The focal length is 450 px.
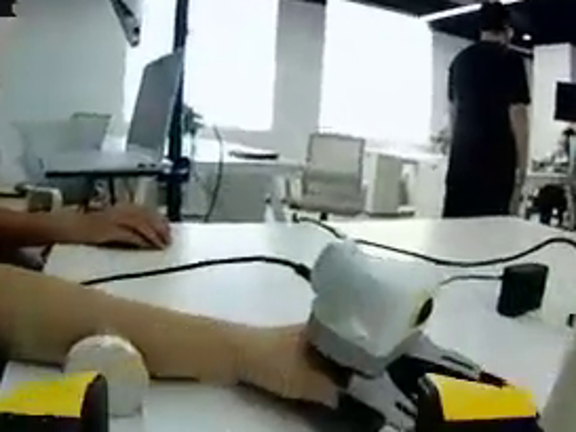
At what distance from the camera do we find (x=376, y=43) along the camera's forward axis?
4948mm

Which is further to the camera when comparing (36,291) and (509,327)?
(509,327)

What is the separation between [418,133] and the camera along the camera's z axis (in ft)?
17.345

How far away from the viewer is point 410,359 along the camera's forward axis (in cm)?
29.4

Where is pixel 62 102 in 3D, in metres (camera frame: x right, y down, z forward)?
(-2.166, -1.074, 3.795)

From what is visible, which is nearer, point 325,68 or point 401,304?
point 401,304

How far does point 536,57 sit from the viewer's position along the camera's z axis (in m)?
4.970

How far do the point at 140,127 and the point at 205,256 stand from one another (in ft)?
1.673

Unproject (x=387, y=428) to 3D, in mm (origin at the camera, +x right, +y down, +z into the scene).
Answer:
(61, 128, 242)

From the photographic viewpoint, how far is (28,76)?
363.7 centimetres

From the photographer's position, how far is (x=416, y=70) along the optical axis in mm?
5164

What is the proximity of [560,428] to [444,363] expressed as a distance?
0.366ft

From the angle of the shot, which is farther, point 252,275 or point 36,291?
point 252,275

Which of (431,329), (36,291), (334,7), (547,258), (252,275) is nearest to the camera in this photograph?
(36,291)

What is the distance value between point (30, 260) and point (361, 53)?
487.9 centimetres

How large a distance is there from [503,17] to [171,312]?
2.336 metres

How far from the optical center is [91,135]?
2.508 meters

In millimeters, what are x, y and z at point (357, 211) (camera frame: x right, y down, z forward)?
(513, -29, 3260)

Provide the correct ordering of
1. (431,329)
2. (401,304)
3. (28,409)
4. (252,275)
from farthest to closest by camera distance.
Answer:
(252,275), (431,329), (401,304), (28,409)

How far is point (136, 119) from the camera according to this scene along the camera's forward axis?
1070 millimetres

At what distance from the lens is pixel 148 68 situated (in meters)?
1.050

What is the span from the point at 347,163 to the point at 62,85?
9.139 ft

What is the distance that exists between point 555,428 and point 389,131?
5204 millimetres
